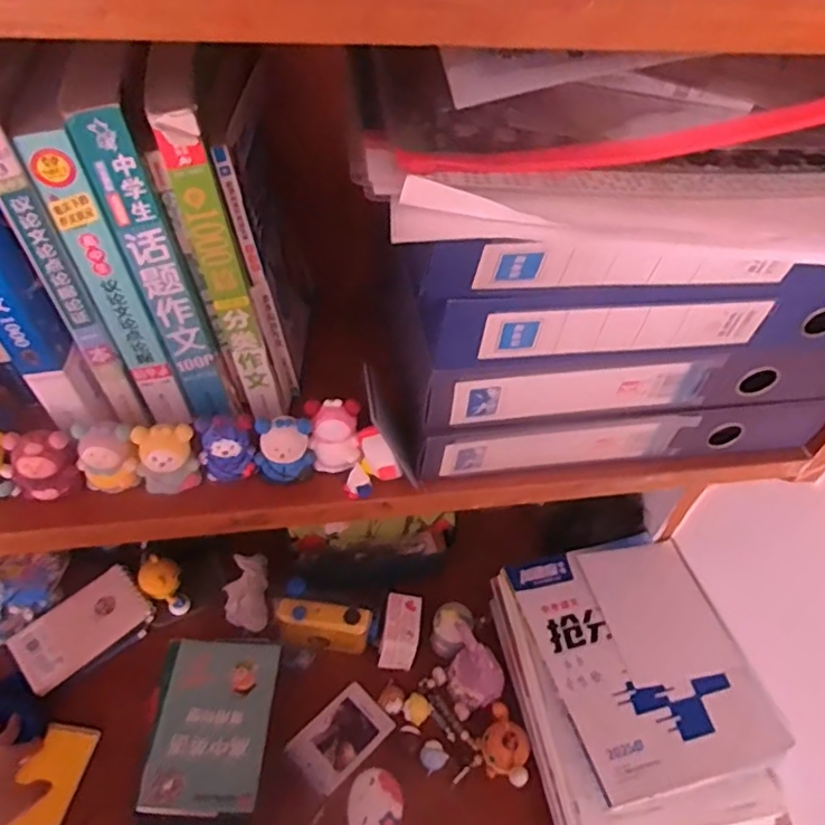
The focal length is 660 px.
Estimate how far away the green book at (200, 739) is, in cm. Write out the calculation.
Edge pixels: (223, 642), (193, 818)
Actual span ≈ 16.6 cm
Span in pixels = √((223 - 193)² + (818 - 642)²) = 179 px
Depth = focal length · actual span / span in pixels = 660 · 16.6 / 179 = 61.2 cm
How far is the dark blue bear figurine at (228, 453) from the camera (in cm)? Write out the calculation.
Edge pixels: (225, 415), (225, 482)
Actual span ≈ 4.7 cm
Span in pixels = 482 - 415 = 67 px
Depth = focal length · actual span / span in pixels = 660 · 4.7 / 67 = 46.3 cm
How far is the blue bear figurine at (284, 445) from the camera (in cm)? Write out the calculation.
Edge pixels: (284, 415), (284, 484)
Actual span ≈ 4.7 cm
Span in pixels = 484 - 415 = 69 px
Depth = focal length · actual span / span in pixels = 660 · 4.7 / 69 = 45.0 cm
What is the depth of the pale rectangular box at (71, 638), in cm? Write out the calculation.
Edge pixels: (20, 671), (138, 590)
Actual span ≈ 15.6 cm
Span in pixels = √((138 - 20)² + (671 - 590)²) = 143 px
Depth = focal length · actual span / span in pixels = 660 · 15.6 / 143 = 72.0 cm
